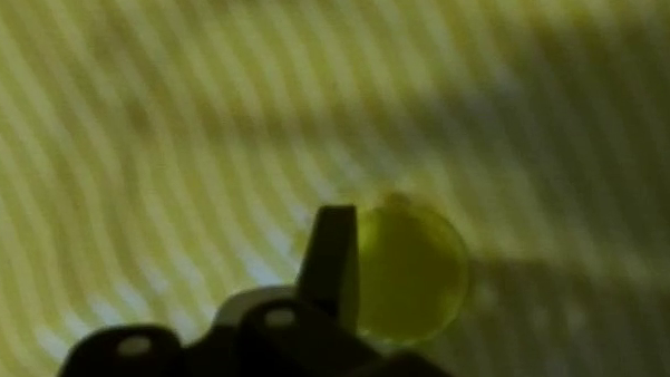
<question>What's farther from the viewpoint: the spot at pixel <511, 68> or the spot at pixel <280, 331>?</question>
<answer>spot at pixel <511, 68></answer>
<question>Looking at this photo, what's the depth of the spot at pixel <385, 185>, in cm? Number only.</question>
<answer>18.4</answer>
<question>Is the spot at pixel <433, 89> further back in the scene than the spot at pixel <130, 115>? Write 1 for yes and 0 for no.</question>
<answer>0</answer>
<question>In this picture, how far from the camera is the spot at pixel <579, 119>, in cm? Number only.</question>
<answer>16.7</answer>
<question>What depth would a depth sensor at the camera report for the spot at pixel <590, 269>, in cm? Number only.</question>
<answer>17.0</answer>
